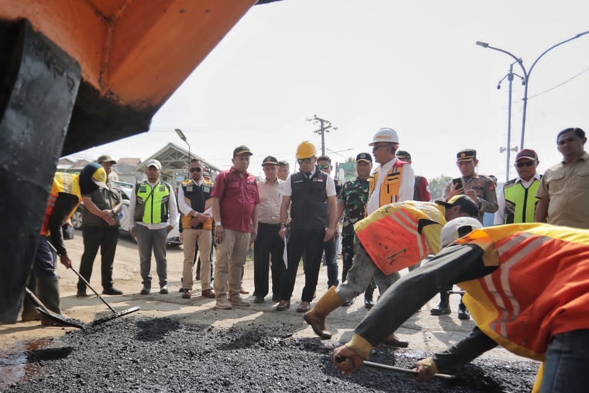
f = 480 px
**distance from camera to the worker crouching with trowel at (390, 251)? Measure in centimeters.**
377.5 cm

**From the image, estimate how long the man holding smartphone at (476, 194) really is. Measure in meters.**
1.650 m

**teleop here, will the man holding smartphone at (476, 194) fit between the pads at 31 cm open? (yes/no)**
no

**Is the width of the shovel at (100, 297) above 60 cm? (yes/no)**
no

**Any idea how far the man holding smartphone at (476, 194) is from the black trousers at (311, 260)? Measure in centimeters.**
172.9 cm

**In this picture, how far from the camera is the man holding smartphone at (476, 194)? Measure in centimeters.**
469.8 cm

